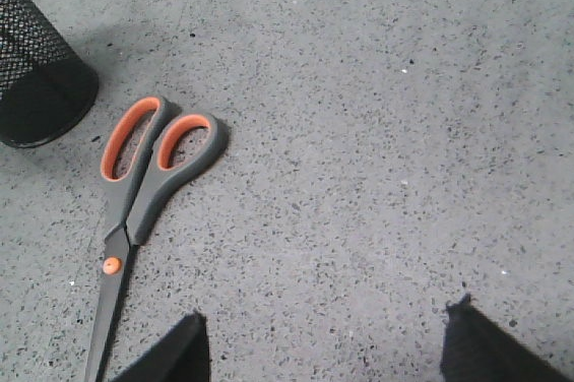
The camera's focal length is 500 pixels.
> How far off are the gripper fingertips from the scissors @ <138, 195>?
Approximately 21.6cm.
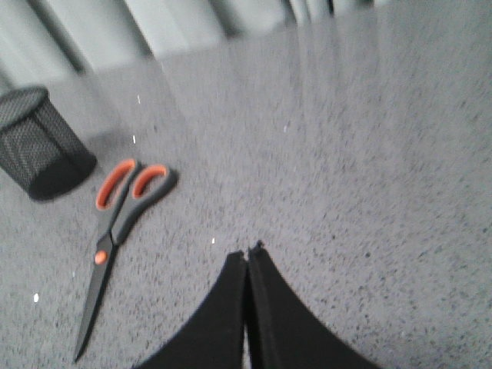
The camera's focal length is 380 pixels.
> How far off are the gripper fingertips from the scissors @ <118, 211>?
Approximately 26.1cm.
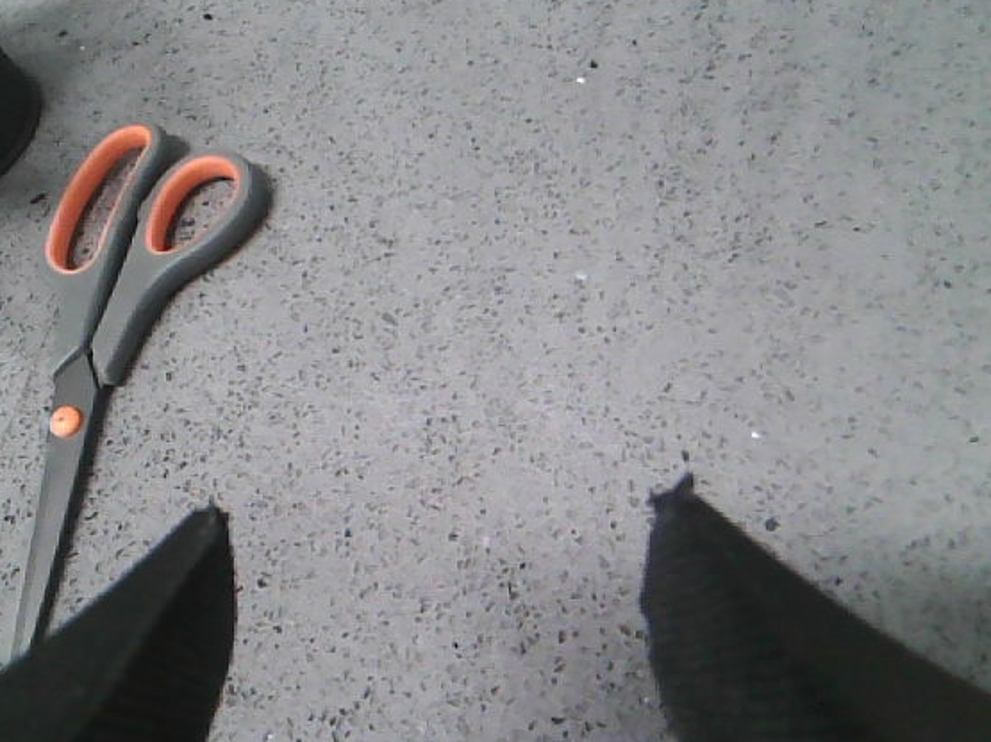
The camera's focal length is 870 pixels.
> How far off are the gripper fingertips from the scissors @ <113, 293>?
Approximately 21.7cm.
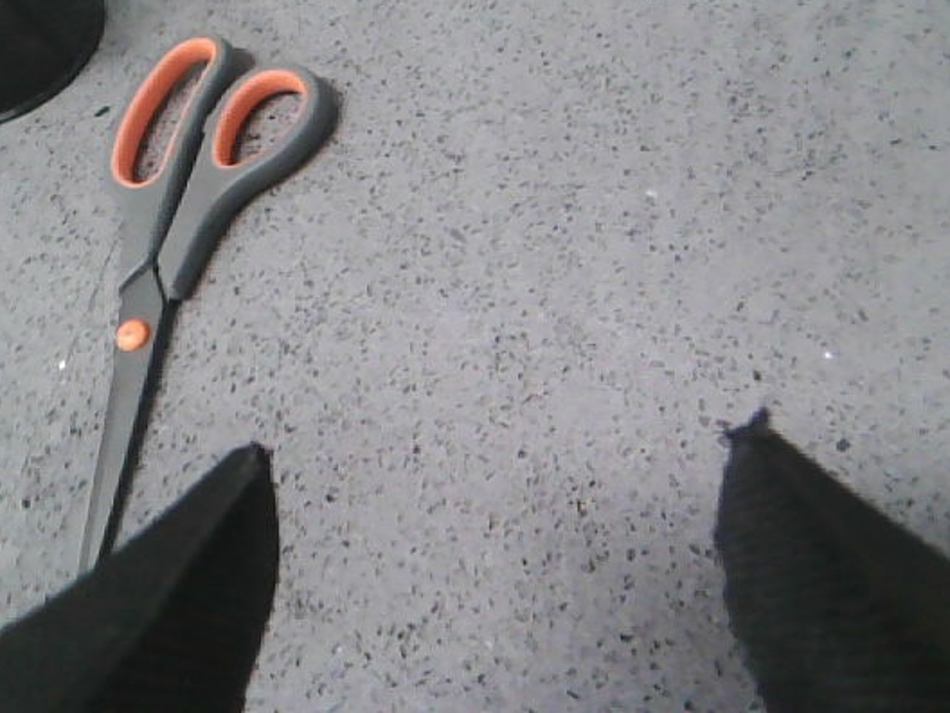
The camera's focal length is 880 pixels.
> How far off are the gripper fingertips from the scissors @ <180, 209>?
Approximately 21.5cm.
